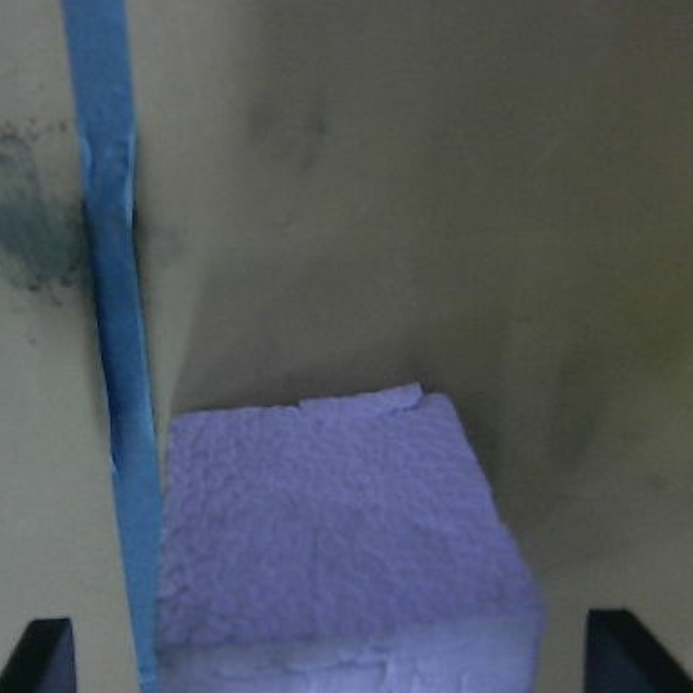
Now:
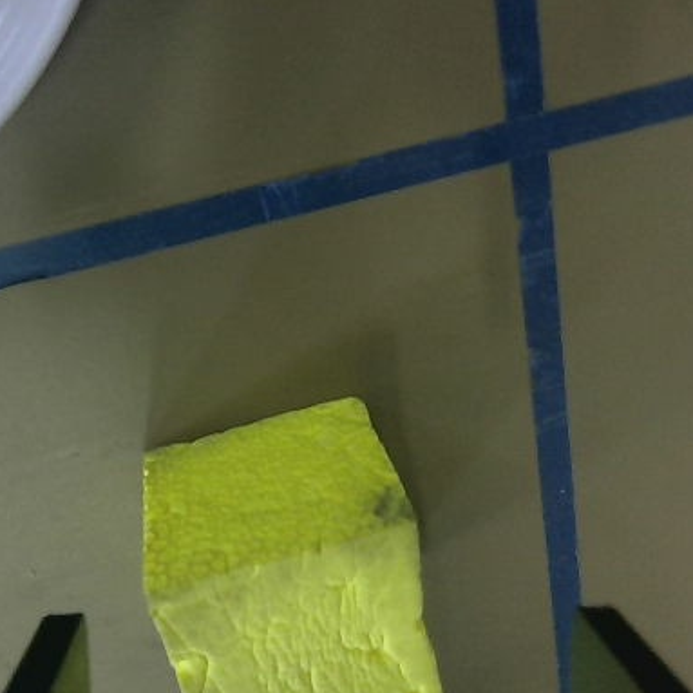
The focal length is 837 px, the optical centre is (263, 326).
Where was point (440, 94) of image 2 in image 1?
out of view
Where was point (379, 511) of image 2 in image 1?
moved
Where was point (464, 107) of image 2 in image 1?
out of view
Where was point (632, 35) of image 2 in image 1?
out of view
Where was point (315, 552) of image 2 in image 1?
moved
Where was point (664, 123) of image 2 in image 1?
out of view
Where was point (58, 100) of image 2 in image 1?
out of view
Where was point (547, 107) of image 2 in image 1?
out of view
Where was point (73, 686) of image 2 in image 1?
on the gripper
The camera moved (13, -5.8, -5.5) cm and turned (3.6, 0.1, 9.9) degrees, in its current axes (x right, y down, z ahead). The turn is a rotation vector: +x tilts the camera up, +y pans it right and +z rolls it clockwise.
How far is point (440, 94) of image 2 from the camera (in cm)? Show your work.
Match in image 1: out of view, so can't triangulate
Depth by eye ≈ 19.0 cm
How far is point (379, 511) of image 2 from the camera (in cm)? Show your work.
Match in image 1: it moved, so can't triangulate
Depth by eye ≈ 16.9 cm
